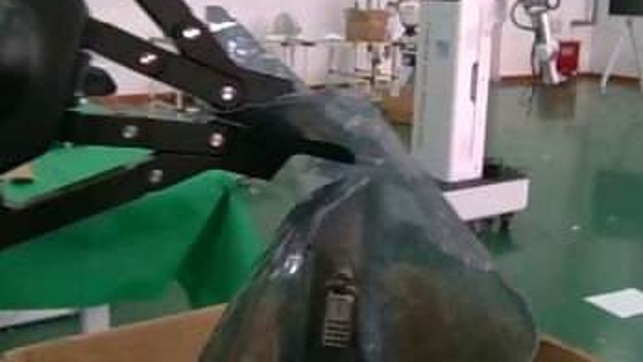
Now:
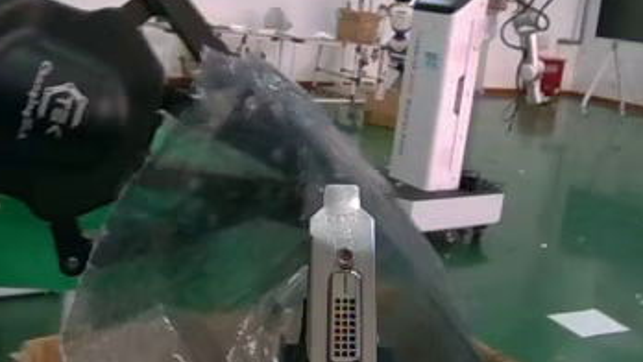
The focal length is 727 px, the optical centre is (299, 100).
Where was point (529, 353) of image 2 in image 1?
[569, 337]
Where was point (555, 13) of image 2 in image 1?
out of view
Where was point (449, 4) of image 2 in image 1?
out of view
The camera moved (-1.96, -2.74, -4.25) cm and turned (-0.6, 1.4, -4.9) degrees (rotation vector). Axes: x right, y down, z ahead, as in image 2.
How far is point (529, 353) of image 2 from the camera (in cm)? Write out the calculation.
Match in image 1: (569, 337)
Lens distortion: small
Corrected for the turn = (569, 337) rotated by (0.6, -1.4, 4.9) degrees = (528, 348)
Disparity in y = 348 - 353 = -5 px, too small to triangulate
Depth by eye ≈ 240.4 cm
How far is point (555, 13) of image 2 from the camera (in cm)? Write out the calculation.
Match in image 1: out of view, so can't triangulate
Depth by eye ≈ 729.4 cm
